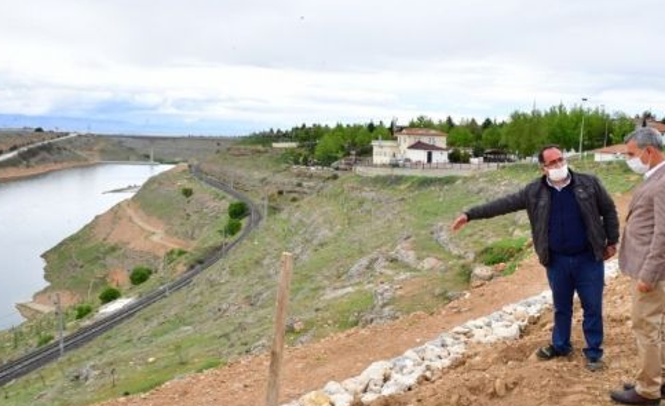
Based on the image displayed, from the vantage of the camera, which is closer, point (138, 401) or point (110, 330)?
point (138, 401)

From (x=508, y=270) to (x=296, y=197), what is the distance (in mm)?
57685

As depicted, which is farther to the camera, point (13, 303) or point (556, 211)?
point (13, 303)

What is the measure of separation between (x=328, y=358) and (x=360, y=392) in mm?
2563

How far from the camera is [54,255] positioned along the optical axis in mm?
67346

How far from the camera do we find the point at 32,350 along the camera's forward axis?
30428 millimetres

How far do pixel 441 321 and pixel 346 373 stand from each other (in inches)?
112

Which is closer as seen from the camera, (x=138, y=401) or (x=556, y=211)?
(x=556, y=211)

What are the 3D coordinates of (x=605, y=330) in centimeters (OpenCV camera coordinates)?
(302, 142, 691)

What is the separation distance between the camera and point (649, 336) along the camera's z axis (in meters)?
4.57

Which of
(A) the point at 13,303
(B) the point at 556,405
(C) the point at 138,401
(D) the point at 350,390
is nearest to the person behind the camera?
(B) the point at 556,405

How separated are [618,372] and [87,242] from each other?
70.8 meters

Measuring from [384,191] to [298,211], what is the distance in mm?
8751

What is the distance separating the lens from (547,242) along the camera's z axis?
571 centimetres

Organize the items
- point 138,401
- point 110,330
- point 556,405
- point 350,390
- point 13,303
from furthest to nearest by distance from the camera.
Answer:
point 13,303 > point 110,330 > point 138,401 > point 350,390 > point 556,405

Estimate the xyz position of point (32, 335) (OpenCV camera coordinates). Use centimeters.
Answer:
(-1542, 683, 3458)

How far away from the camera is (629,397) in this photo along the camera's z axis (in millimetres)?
4637

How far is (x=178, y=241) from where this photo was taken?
66.0 meters

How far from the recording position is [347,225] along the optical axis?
132 ft

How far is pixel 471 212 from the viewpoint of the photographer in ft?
20.3

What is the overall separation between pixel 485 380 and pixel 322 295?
14.2 meters

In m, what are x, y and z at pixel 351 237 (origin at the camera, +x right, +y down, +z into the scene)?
(0.99, 1.74, 32.40)

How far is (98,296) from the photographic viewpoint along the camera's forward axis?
157 ft
